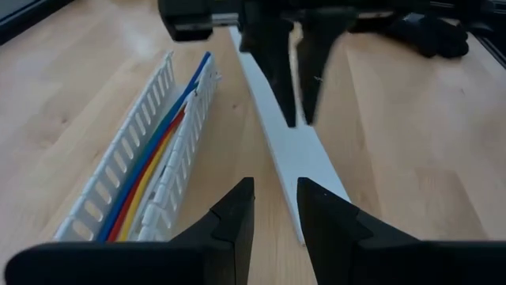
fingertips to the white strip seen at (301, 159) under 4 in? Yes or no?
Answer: no
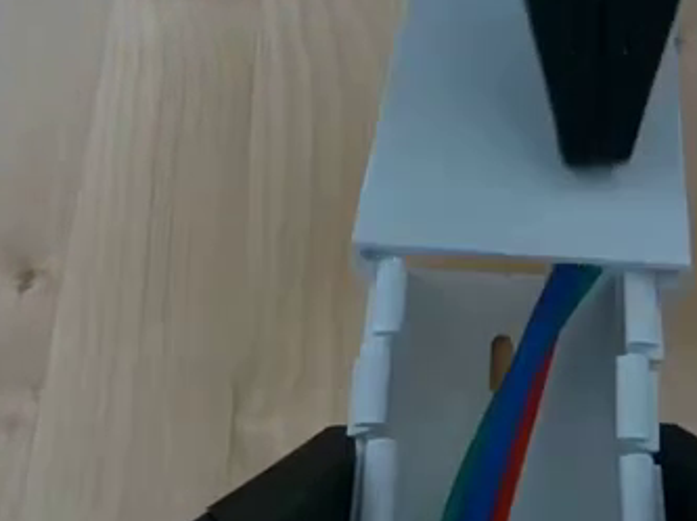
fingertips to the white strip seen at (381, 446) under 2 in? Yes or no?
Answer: yes
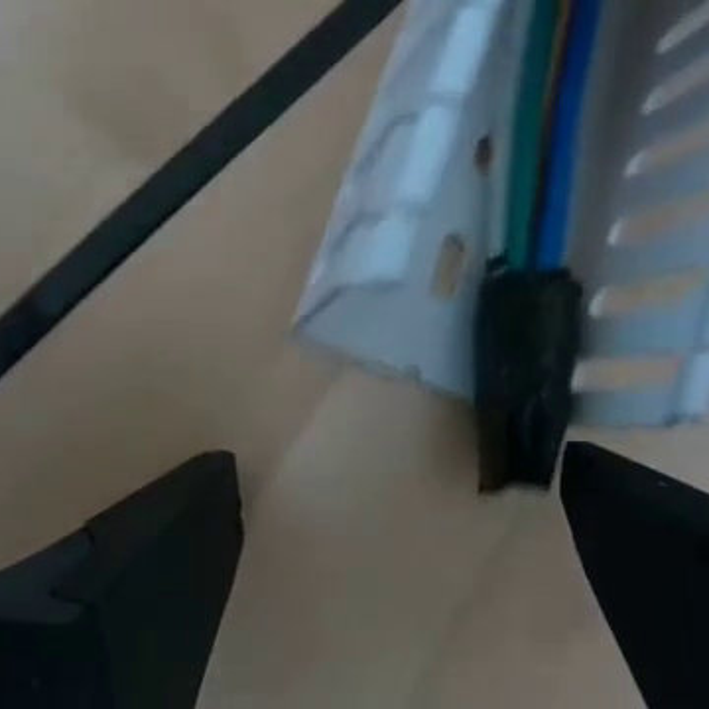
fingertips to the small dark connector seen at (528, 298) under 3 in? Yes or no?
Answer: yes
